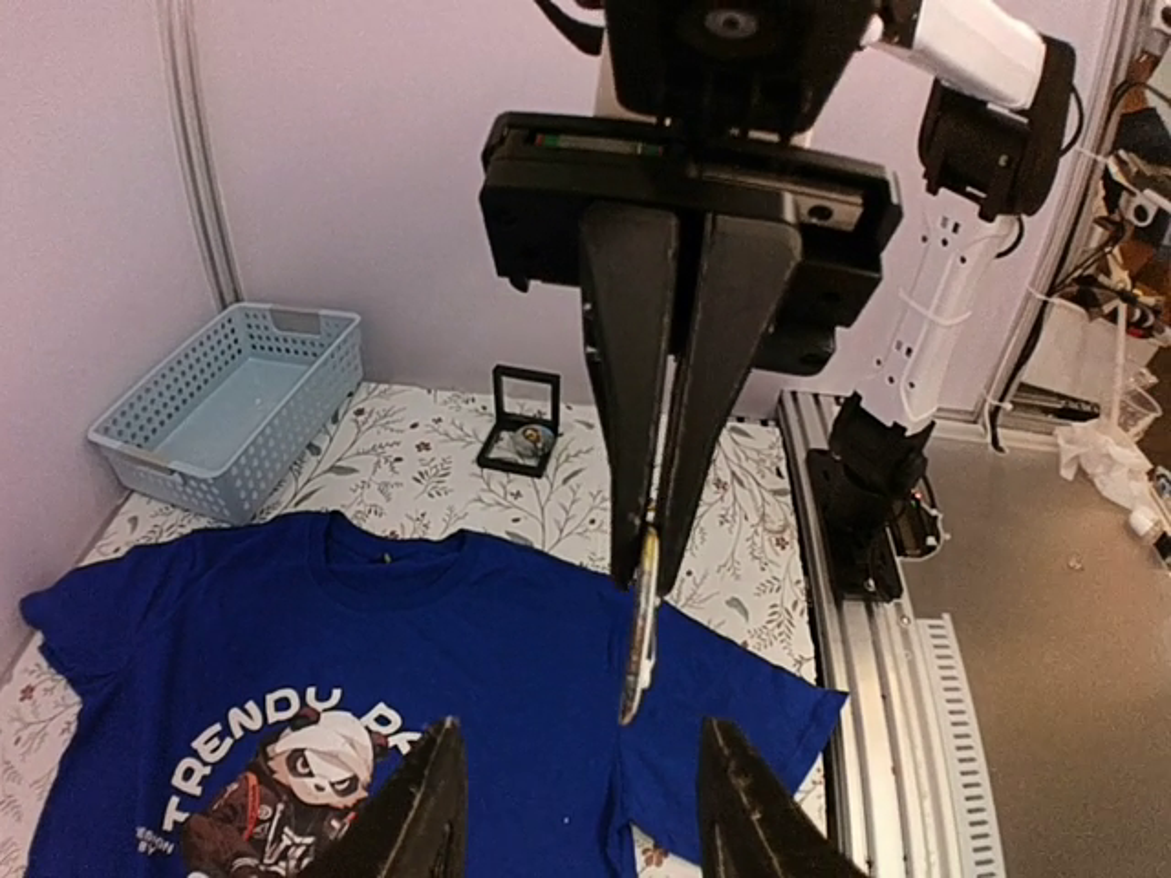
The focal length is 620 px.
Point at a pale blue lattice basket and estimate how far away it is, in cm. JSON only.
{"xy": [229, 405], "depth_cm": 68.7}
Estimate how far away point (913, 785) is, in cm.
36.9
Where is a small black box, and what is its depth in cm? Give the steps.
Position in the image: (522, 421)
Opposite edges: (495, 416), (558, 428)
Size in the image = √((558 − 495)² + (428 − 416)²) = 64 px
Physical size ≈ 6.9 cm
Distance = focal length × physical size / size in the image = 620 × 6.9 / 64 = 66.8 cm
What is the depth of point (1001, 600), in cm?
49.9
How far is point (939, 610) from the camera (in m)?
0.50
